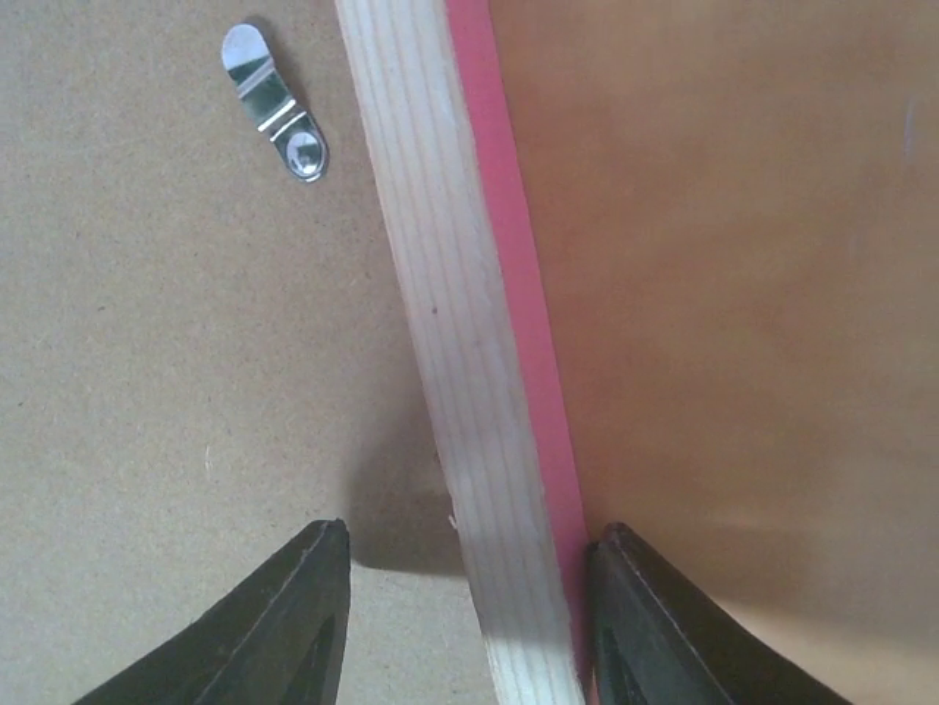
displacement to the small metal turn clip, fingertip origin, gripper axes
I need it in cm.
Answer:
3.3 left, 6.6 up, 3.2 forward
